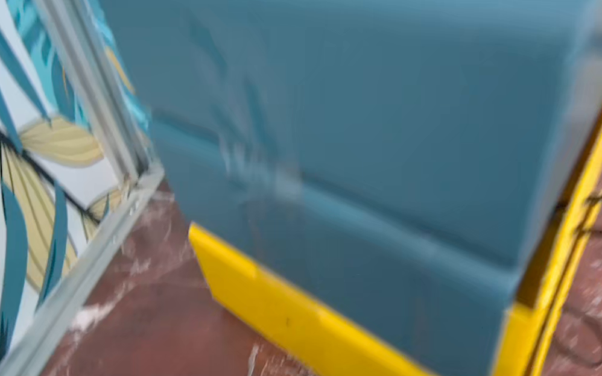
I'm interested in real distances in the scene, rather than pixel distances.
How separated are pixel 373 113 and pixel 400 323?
85 mm

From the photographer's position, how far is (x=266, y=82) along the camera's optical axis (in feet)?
0.469

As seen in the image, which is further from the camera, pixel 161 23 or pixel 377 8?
pixel 161 23

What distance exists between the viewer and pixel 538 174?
9.3 cm

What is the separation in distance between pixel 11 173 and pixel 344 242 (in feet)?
1.192

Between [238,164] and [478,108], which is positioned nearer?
[478,108]

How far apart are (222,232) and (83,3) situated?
13.13 inches

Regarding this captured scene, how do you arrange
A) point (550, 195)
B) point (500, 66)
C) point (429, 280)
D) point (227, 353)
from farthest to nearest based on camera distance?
point (227, 353)
point (429, 280)
point (550, 195)
point (500, 66)

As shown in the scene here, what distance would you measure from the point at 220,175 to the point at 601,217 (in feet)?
1.081

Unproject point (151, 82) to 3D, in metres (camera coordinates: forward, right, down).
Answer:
(0.199, -0.069, -0.046)

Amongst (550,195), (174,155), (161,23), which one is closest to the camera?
(550,195)

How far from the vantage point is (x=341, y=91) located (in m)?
0.121

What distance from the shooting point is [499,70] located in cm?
8.7

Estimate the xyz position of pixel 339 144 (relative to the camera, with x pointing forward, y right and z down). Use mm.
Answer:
(133, 13, -13)

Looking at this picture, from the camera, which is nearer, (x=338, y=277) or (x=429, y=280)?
(x=429, y=280)

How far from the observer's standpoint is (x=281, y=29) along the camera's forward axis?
4.94 inches

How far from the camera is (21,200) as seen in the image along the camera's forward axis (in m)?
0.402

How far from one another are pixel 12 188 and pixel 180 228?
0.486ft

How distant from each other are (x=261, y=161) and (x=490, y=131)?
0.316 ft

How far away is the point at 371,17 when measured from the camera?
101 mm

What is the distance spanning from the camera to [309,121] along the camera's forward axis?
0.137 metres

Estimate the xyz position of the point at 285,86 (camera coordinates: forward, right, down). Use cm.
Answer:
(13.7, -0.4, -3.2)

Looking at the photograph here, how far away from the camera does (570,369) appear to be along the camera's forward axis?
23.6 cm
